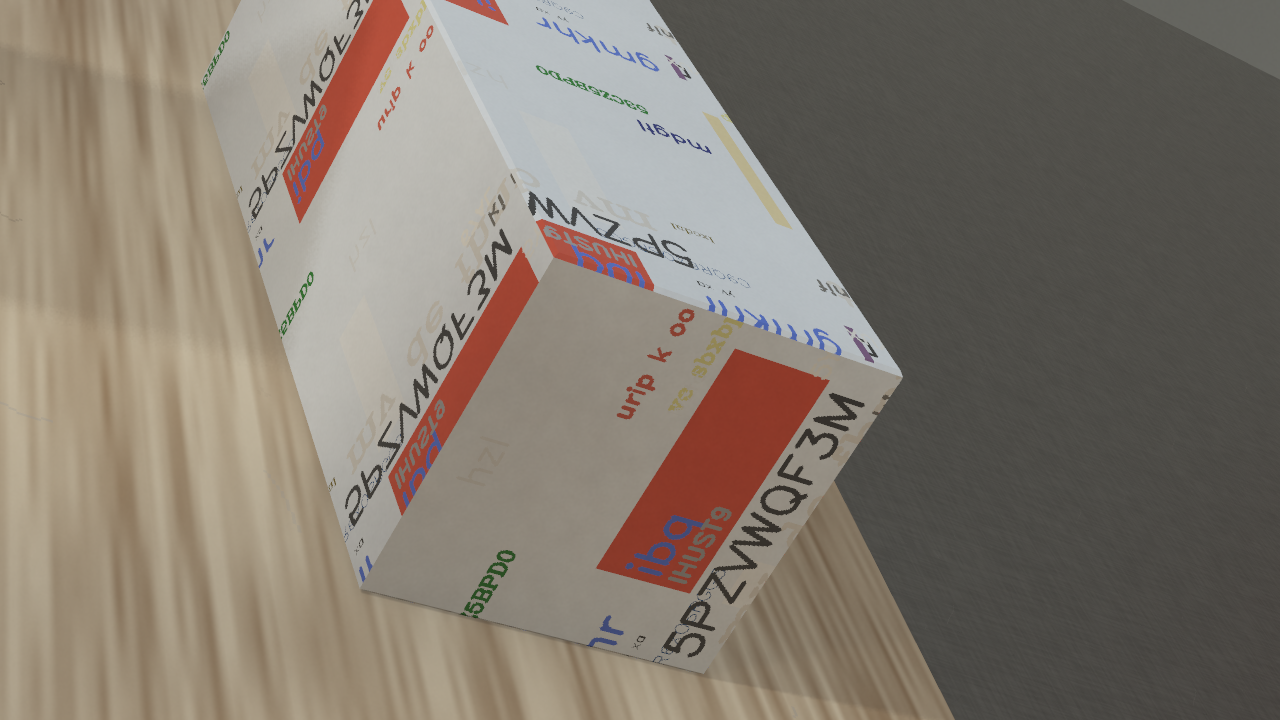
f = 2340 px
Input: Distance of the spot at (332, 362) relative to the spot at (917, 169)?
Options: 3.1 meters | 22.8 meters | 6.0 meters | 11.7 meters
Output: 3.1 meters
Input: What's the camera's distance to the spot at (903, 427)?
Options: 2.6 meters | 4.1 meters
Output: 2.6 meters
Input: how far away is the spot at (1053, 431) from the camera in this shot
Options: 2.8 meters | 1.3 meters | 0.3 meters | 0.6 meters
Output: 2.8 meters
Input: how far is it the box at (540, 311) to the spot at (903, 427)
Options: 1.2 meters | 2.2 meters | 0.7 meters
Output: 2.2 meters
